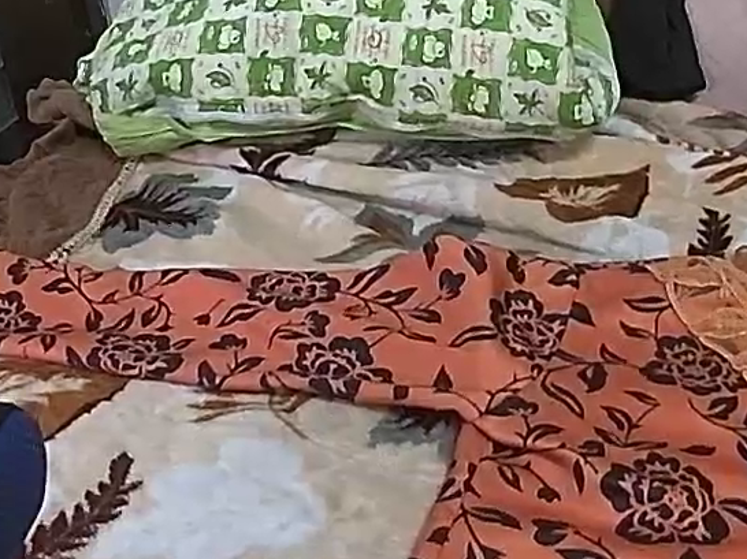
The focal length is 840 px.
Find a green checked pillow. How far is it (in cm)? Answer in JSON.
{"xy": [296, 21], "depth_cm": 76.2}
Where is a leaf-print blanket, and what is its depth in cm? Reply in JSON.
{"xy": [219, 551], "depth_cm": 43.2}
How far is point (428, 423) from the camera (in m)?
0.524
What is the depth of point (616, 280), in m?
0.618
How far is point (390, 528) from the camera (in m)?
0.445
